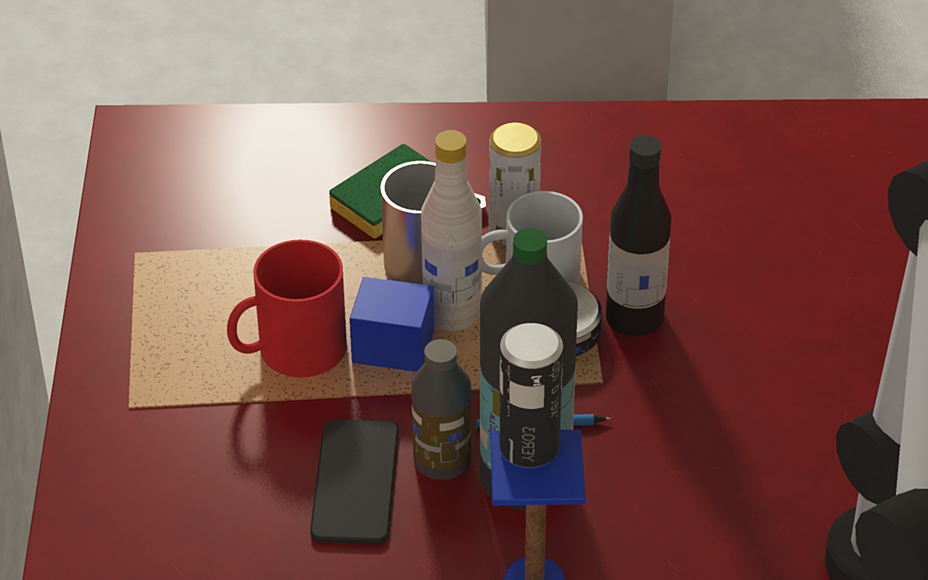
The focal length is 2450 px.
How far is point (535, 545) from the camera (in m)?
2.22
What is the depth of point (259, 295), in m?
2.41
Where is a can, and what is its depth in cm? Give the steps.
Position in the image: (530, 394)
Edges: (499, 394), (560, 396)
Apparent size = sqrt((560 - 499)^2 + (396 - 394)^2) = 61 px
Real size: about 5.2 cm
Distance from the camera = focal length * real size / apparent size = 2450 * 5.2 / 61 = 208.9 cm
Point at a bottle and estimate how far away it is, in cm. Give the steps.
Position in the image: (639, 246)
Edges: (610, 234), (669, 237)
Apparent size = sqrt((669 - 610)^2 + (237 - 234)^2) = 59 px
Real size: about 5.9 cm
Distance from the camera = focal length * real size / apparent size = 2450 * 5.9 / 59 = 245.0 cm
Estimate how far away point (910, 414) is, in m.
1.84
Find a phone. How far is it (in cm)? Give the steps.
Position in the image: (354, 481)
Edges: (317, 478), (393, 485)
Apparent size = sqrt((393 - 317)^2 + (485 - 478)^2) = 76 px
Real size: about 7.3 cm
Distance from the camera = focal length * real size / apparent size = 2450 * 7.3 / 76 = 235.3 cm
